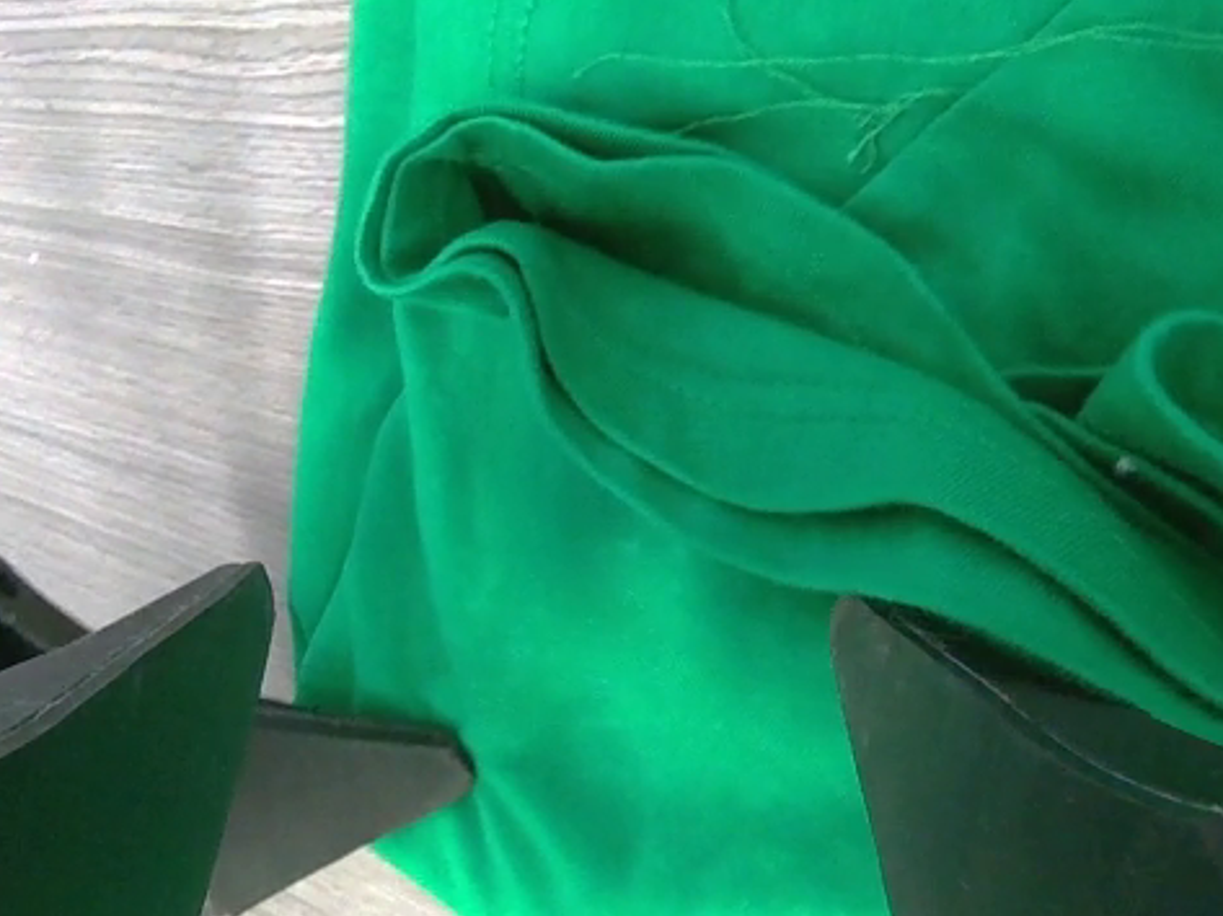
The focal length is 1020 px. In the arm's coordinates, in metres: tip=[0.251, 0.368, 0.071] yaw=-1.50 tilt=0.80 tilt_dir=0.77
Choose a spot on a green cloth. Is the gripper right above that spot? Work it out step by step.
Green cloth: pixel (828, 229)
Where the gripper would land: (630, 553)
Error right in the image: about 0.031 m
Error up in the image: about 0.054 m
Image right, in the arm's axes = (cos(yaw), sin(yaw)) = (cos(-1.50), sin(-1.50)) = (0.071, -0.997)
Image up, in the arm's axes = (-sin(yaw), cos(yaw)) = (0.997, 0.071)
Move = error right * image right + error up * image up = 0.031 * (0.071, -0.997) + 0.054 * (0.997, 0.071) = (0.056, -0.027) m
New position = tip + move = (0.251, 0.368) + (0.056, -0.027) = (0.307, 0.341) m
Distance to move = sqrt(0.056^2 + (-0.027)^2) = 0.062 m
Lined up (within 0.02 m)? 0.062 >= 0.02, so no
